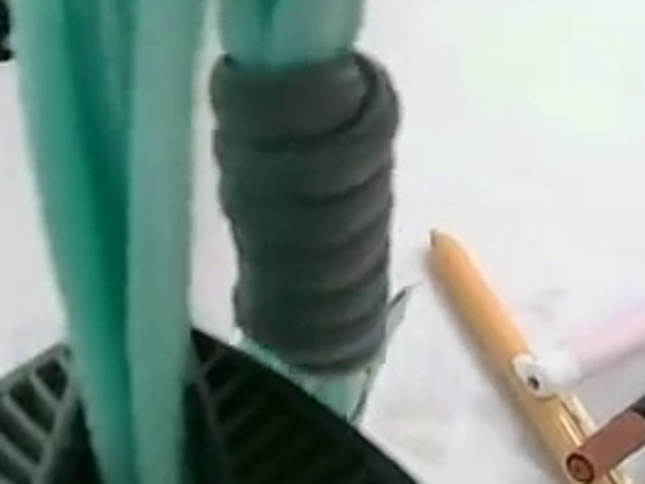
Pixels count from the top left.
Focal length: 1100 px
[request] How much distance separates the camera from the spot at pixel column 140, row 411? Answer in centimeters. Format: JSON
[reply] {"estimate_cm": 11.4}
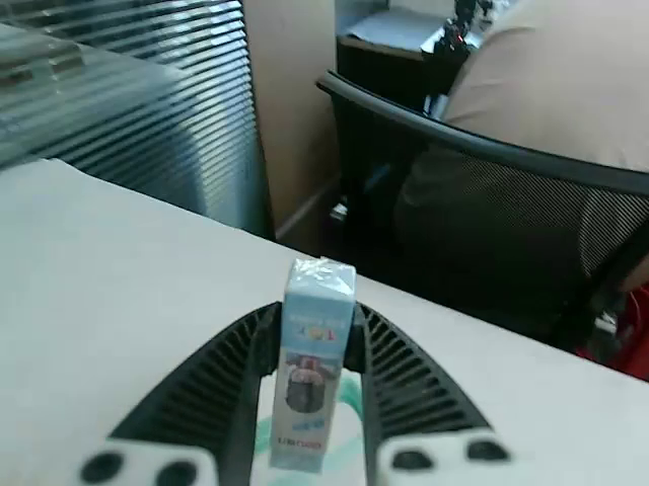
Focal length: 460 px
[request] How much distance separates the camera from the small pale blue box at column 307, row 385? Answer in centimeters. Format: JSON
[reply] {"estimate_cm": 13.4}
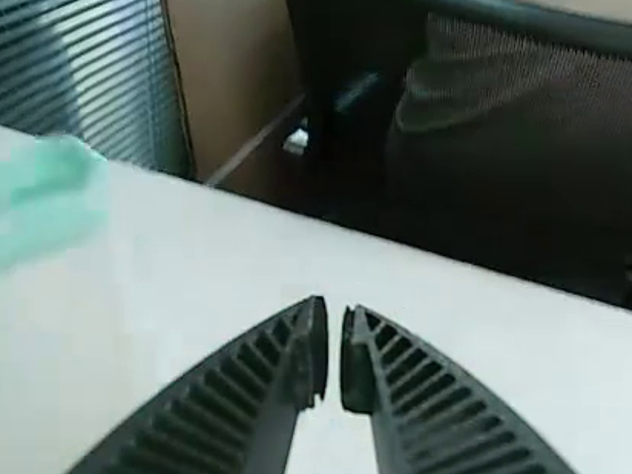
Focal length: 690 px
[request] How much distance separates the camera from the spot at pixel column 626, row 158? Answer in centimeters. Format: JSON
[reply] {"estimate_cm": 61.7}
